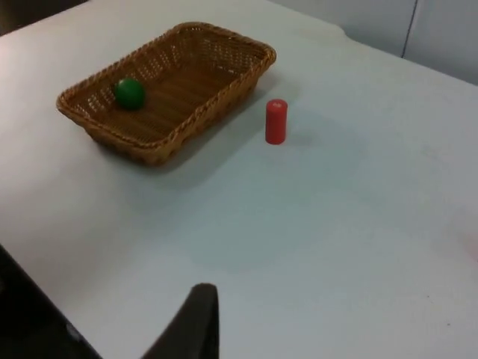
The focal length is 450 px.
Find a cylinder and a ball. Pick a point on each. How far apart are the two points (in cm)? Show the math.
Cylinder: pixel (275, 122), depth: about 62.4 cm
Ball: pixel (128, 93), depth: about 67.5 cm
Difference across the image: about 21.9 cm
Depth difference = 67.5 - 62.4 = 5.1 cm
Distance = sqrt(difference across the image^2 + depth difference^2) = sqrt(21.9^2 + 5.1^2) = 22.5 cm
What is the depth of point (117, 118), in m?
0.692
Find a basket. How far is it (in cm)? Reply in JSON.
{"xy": [187, 127], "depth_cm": 59.4}
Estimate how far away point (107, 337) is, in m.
0.452
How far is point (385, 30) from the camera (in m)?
0.842
